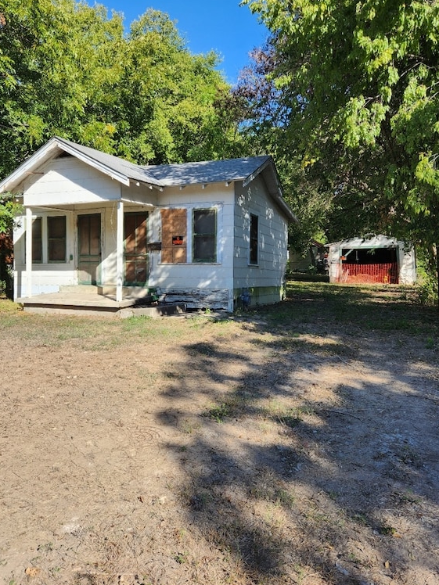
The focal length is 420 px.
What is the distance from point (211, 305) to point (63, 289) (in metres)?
4.84

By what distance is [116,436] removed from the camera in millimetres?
3759

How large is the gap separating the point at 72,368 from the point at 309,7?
261 inches

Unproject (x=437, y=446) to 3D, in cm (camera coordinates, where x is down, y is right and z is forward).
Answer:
(131, 185, 366)

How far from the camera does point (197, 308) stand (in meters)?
11.7

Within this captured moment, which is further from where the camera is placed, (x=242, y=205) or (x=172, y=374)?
(x=242, y=205)

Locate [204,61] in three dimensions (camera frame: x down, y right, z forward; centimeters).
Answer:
(-1480, -96, 2686)

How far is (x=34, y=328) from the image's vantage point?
9004mm

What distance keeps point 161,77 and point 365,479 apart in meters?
18.1

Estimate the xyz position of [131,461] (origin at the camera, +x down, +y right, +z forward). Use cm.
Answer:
(132, -69, 331)

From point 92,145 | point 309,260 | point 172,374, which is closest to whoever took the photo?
point 172,374

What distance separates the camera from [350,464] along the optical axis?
132 inches

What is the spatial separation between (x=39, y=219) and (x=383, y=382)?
12.0 metres

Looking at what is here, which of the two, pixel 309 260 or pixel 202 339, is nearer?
pixel 202 339

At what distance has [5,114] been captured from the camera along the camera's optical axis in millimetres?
13178

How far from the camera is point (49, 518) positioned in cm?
260

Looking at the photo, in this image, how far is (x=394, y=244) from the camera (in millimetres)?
26765

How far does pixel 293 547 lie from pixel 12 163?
48.7ft

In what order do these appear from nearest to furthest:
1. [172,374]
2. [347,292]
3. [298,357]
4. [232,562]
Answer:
[232,562]
[172,374]
[298,357]
[347,292]

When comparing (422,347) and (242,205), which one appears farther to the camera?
(242,205)

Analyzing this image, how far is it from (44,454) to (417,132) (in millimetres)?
6379

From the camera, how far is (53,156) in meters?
11.6

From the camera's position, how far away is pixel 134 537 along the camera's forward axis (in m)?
2.45
